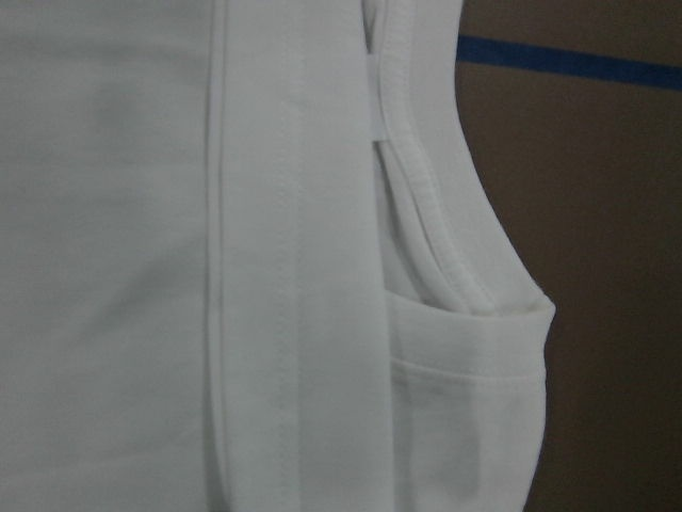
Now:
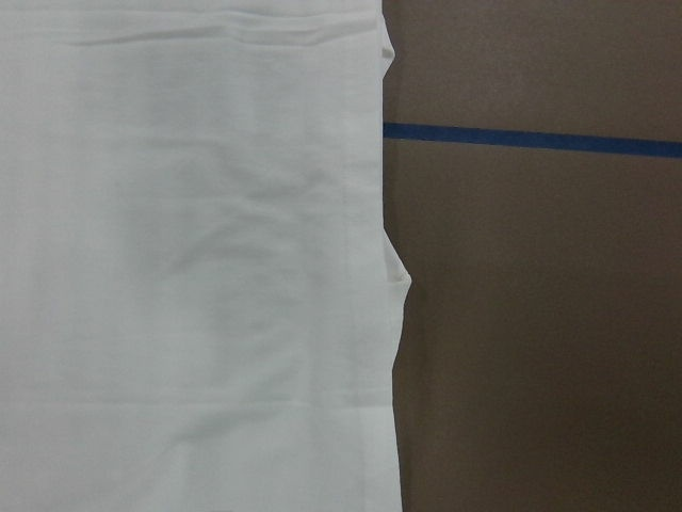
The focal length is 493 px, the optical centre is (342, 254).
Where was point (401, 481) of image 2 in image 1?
out of view
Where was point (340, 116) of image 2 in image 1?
[415, 18]
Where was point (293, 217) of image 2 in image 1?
[347, 201]
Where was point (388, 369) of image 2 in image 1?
[530, 464]
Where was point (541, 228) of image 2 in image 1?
out of view
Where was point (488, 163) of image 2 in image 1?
[633, 112]
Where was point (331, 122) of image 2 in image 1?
[401, 27]
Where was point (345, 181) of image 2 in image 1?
[432, 136]
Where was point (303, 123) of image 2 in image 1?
[351, 25]
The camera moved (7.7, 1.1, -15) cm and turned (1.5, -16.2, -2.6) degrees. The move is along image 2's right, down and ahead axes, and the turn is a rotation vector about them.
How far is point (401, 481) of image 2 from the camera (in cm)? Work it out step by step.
In image 1: out of view, so can't triangulate
Depth by eye ≈ 28.6 cm
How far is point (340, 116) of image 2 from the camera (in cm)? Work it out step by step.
In image 1: (415, 18)
Lens distortion: small
Without the rotation = (415, 18) rotated by (-1.5, 16.2, 2.6) degrees = (578, 20)
Shift in x = 578 - 340 = 238 px
Pixels from centre = 578 - 342 = 236 px
Depth = (focal length * move right - pixels from centre * move ahead) / shift = (493 * 7.7 - 236 * (-15)) / 238 = (3796.1 - (-3540)) / 238 = 7336.1 / 238 = 30.8 cm
